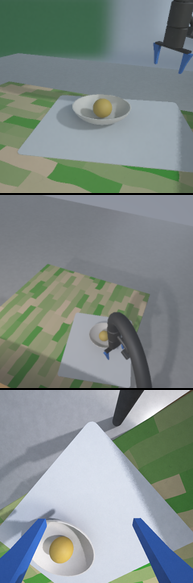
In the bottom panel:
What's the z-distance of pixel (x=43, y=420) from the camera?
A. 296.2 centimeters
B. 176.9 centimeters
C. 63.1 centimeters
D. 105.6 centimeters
D
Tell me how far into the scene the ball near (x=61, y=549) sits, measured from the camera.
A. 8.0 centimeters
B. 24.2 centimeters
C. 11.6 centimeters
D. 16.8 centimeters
B
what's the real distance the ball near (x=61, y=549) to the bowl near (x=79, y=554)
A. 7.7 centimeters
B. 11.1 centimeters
A
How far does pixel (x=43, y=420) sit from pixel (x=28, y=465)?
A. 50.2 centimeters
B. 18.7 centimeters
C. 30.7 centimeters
A
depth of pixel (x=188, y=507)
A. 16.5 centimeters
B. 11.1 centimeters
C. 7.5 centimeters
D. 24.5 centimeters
D
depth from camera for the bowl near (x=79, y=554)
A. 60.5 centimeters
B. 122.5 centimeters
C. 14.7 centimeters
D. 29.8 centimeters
D
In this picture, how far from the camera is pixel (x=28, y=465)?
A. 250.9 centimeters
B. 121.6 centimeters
B
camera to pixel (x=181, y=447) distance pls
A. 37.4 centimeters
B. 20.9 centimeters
B
